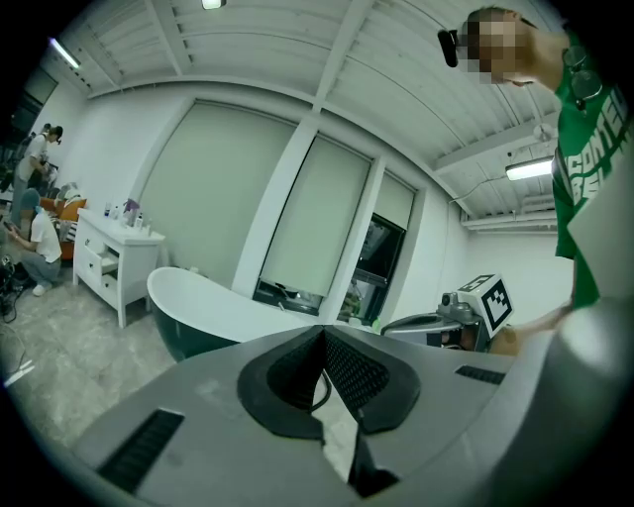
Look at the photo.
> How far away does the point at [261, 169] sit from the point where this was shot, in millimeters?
1416 mm
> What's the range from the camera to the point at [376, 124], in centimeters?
131.5 cm
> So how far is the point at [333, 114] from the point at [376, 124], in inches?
20.3 in
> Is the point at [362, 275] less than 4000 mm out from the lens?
yes
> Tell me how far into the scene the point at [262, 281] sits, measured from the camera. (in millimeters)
1588 mm
